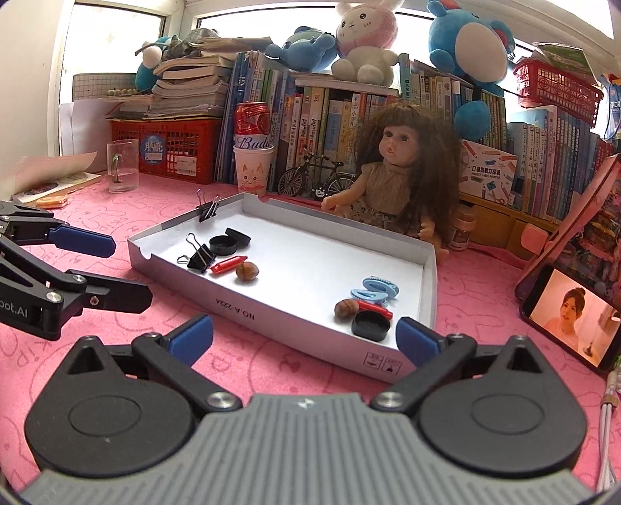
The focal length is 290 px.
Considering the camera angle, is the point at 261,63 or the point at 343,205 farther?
the point at 261,63

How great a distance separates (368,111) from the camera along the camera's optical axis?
512 mm

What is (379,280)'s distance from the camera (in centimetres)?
30.0

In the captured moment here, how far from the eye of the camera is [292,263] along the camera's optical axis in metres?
0.341

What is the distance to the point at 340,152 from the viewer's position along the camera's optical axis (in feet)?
1.849

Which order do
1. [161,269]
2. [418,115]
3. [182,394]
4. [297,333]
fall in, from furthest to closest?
[418,115] → [161,269] → [297,333] → [182,394]

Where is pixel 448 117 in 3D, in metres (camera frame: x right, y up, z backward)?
(0.278, 0.256, -0.482)

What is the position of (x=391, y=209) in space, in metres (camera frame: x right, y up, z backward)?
(0.135, 0.062, -0.449)

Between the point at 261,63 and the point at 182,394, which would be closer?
the point at 182,394

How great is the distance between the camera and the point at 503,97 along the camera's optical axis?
1.504 feet

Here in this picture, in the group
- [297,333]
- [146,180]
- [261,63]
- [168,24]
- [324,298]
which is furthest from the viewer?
[168,24]

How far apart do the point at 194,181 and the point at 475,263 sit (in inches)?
23.45

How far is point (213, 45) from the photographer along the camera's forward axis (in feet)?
1.724

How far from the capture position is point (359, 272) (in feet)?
1.125

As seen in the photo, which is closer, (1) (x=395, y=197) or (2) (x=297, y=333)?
(2) (x=297, y=333)

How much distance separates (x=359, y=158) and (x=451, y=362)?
46.1 cm

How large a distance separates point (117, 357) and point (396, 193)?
435 millimetres

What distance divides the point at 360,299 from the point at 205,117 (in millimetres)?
494

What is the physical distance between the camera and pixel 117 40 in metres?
0.556

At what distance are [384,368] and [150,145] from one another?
0.721 meters

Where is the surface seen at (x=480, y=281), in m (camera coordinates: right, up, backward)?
(0.252, -0.049, -0.366)

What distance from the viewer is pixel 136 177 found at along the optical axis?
527 mm

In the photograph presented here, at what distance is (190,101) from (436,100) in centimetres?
52.0
